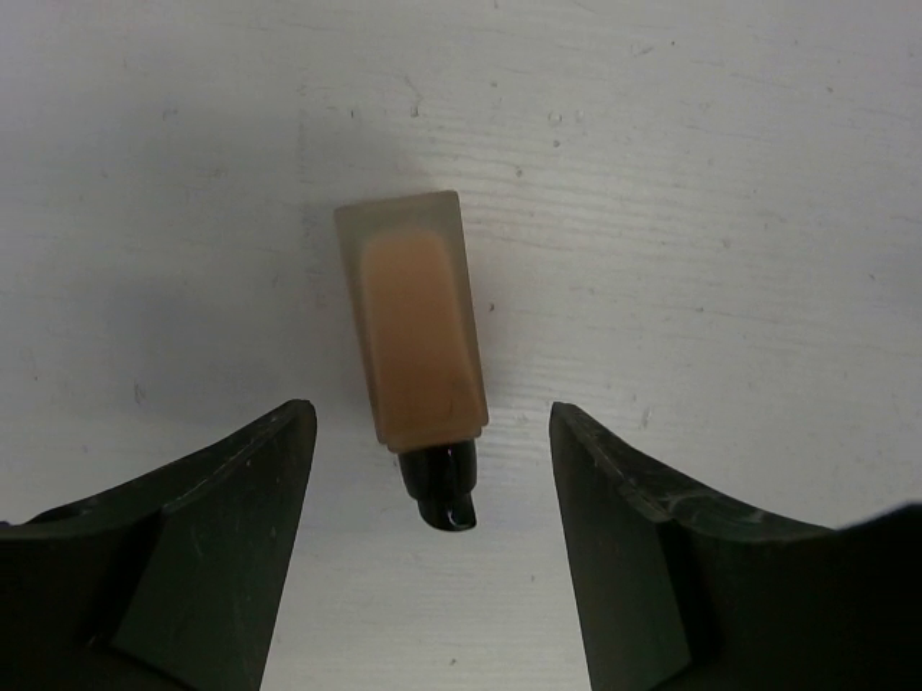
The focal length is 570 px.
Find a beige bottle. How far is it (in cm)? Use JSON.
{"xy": [401, 245], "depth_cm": 14.6}
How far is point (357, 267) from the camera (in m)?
0.146
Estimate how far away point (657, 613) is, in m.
0.071
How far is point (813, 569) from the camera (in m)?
0.044
